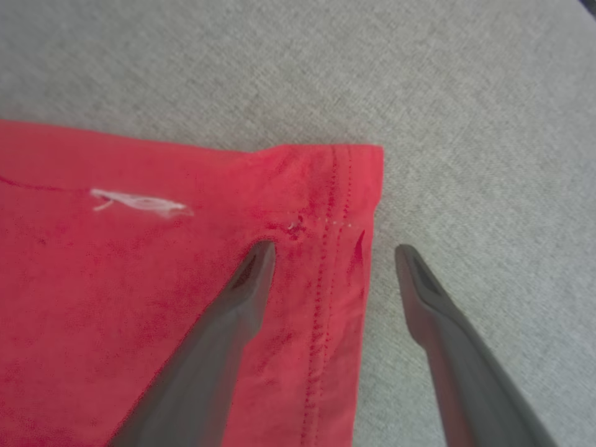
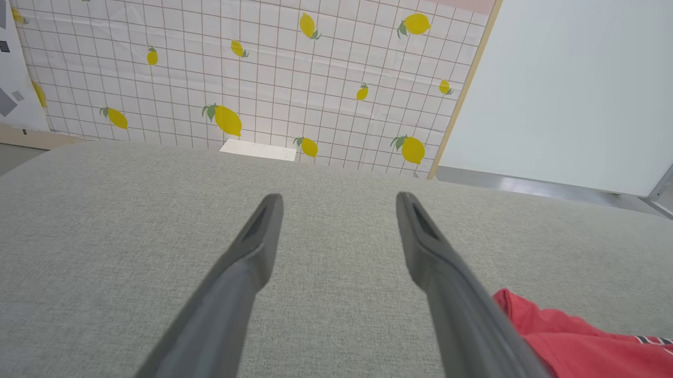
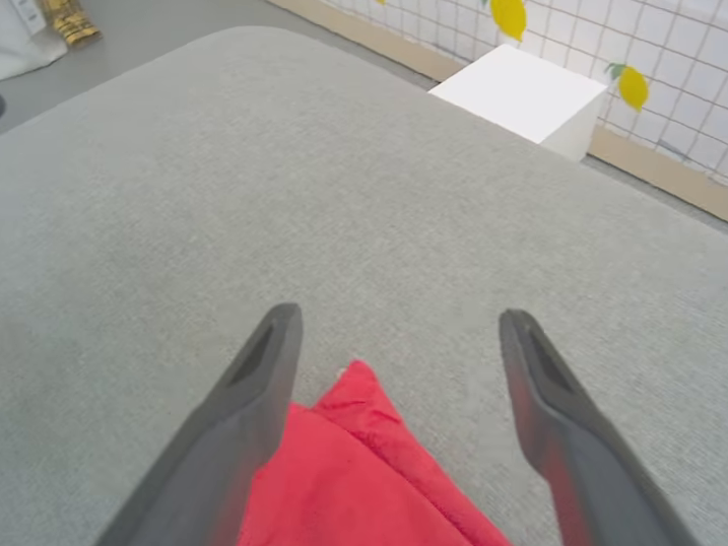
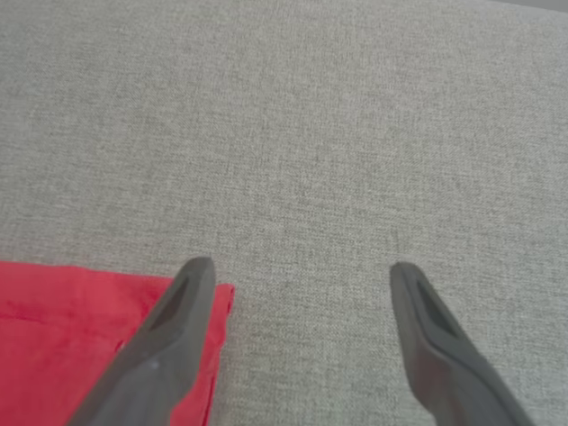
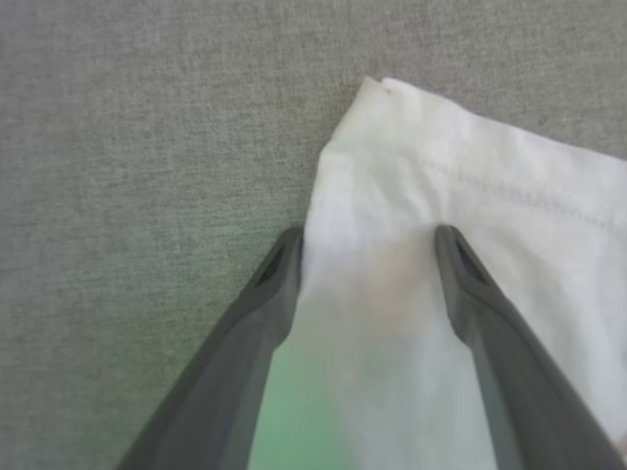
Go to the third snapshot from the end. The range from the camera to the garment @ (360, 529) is 0.213 m.
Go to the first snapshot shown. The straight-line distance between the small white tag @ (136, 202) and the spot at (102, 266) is 0.022 m.
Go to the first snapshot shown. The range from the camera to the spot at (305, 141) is 0.110 m.
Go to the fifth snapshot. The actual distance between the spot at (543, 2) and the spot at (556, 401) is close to 0.115 m.
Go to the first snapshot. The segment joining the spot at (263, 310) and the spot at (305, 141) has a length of 0.059 m.
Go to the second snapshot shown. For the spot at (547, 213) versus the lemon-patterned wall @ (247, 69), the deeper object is the lemon-patterned wall @ (247, 69).
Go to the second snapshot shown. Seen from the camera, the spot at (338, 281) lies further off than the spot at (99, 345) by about 0.069 m.
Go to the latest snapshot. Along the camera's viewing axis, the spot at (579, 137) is 0.103 m out.
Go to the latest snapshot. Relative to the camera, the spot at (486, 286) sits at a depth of 0.079 m.
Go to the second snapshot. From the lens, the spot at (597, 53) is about 0.938 m away.
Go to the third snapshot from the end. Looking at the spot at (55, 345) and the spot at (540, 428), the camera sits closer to the spot at (540, 428).
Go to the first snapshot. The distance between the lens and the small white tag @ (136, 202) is 0.097 m.
